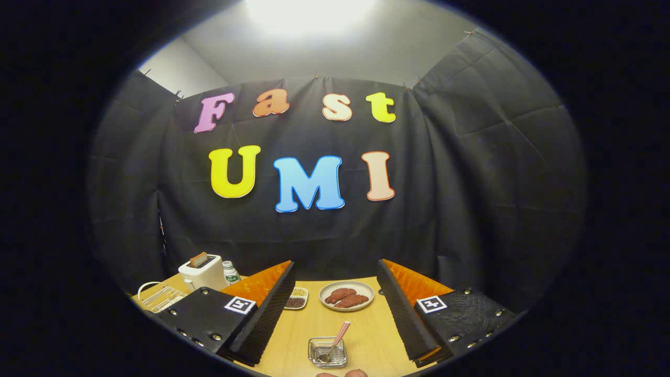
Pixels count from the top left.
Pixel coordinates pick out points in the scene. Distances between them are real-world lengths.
- what is distance between the point at (263, 95) and the point at (427, 263)
Tell me briefly.
- Approximately 58.6 in.
- Estimate depth: the point at (434, 189). Tell me briefly.
- I'd say 34.2 in.
- Can you tell how far the point at (285, 251) is from the camera? Tell me briefly.
- About 31.4 in from the camera.
